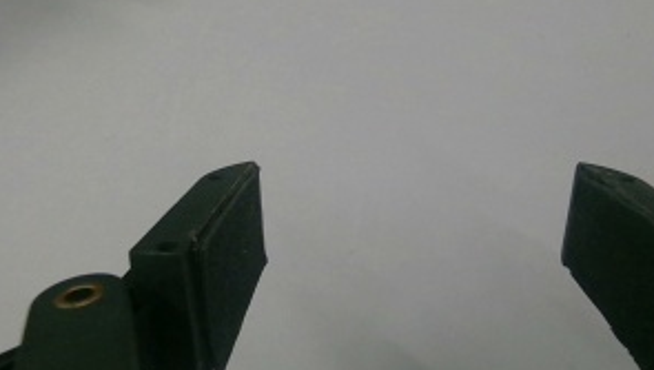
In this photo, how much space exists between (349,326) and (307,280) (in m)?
0.023

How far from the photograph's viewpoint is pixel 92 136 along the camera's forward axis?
246 millimetres

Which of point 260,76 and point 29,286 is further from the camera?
point 260,76

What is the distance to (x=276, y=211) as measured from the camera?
191 mm

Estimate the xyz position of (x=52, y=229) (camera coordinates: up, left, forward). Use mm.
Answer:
(-18, 111, 207)

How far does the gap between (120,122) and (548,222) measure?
205 mm

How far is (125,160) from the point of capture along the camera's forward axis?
22.9 cm

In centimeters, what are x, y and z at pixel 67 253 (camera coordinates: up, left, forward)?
(-2.7, 10.0, 19.6)

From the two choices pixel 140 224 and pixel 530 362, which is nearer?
pixel 530 362

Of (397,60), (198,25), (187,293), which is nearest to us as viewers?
(187,293)

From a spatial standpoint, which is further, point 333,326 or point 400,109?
point 400,109

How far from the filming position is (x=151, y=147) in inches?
9.14

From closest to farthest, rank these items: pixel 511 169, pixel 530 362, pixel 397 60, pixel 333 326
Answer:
pixel 530 362
pixel 333 326
pixel 511 169
pixel 397 60

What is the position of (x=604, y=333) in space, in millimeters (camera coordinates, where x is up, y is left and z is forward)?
(-44, -82, 134)

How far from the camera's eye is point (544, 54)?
0.228m

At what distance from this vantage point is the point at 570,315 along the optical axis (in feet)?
0.459

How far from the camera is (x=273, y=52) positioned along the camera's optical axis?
271 millimetres

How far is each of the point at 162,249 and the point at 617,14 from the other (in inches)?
10.36

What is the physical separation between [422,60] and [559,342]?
154 millimetres

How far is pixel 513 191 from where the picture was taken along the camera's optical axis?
176 millimetres

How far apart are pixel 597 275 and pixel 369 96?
0.157 metres

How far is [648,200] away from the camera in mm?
79

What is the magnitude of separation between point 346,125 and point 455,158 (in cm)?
5.3
